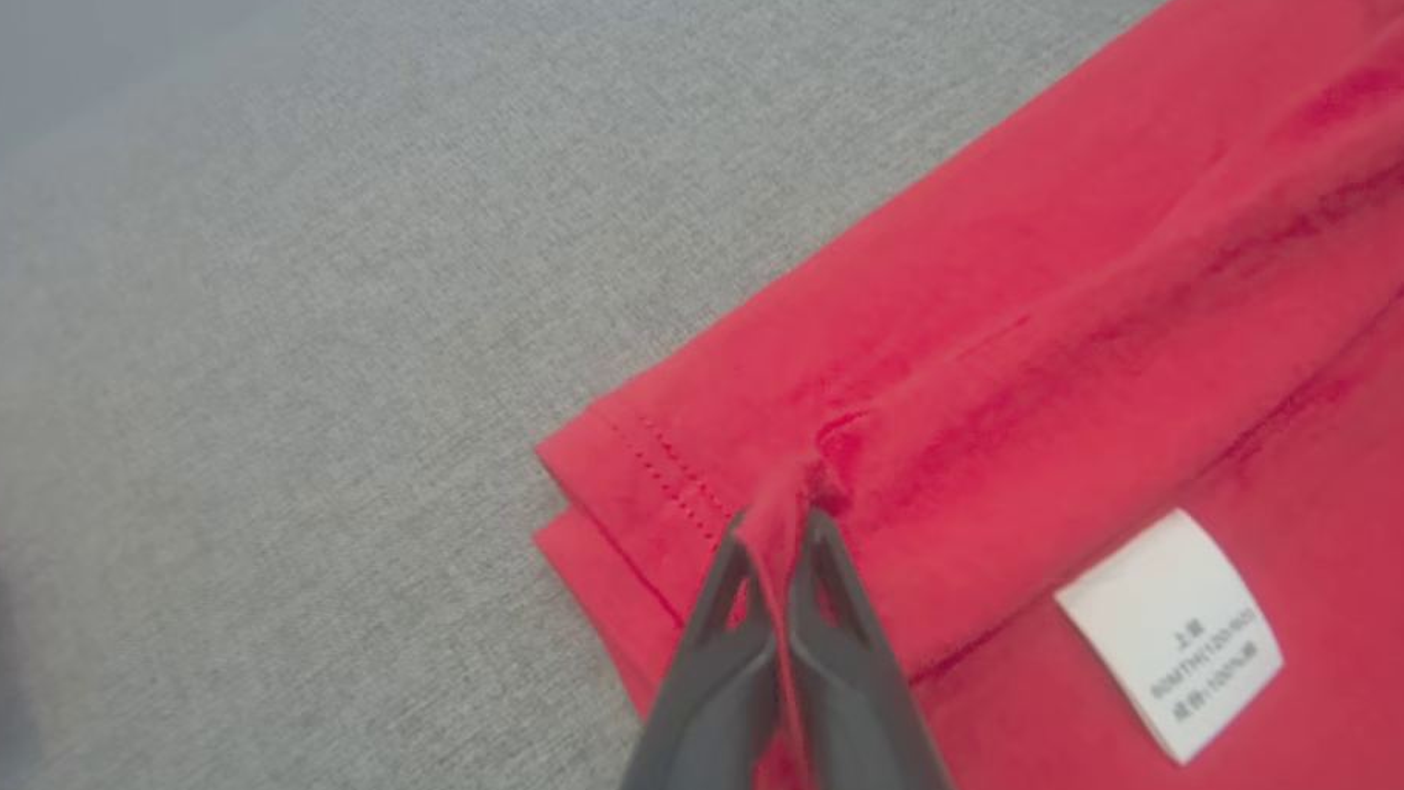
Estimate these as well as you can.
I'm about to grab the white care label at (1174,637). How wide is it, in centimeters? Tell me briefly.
The true width of the white care label at (1174,637) is 2.6 cm.
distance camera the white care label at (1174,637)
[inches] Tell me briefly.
The estimated depth of the white care label at (1174,637) from the camera is 4.6 in.
